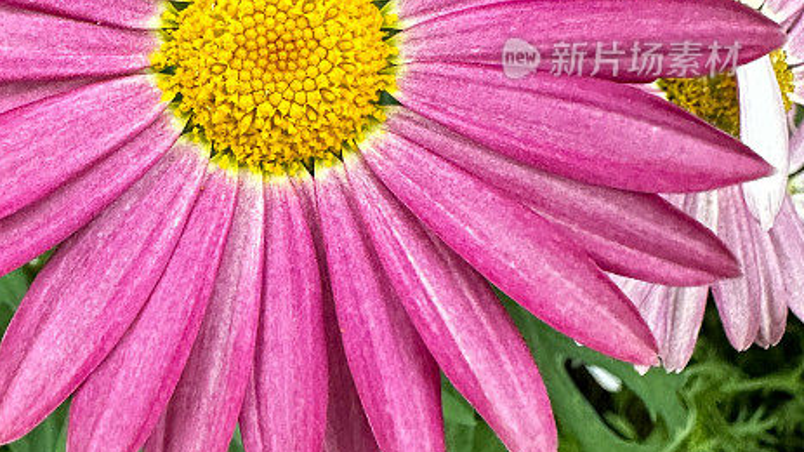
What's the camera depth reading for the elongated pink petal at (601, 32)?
11.6 centimeters.
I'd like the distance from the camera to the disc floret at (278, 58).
13.2 centimeters.
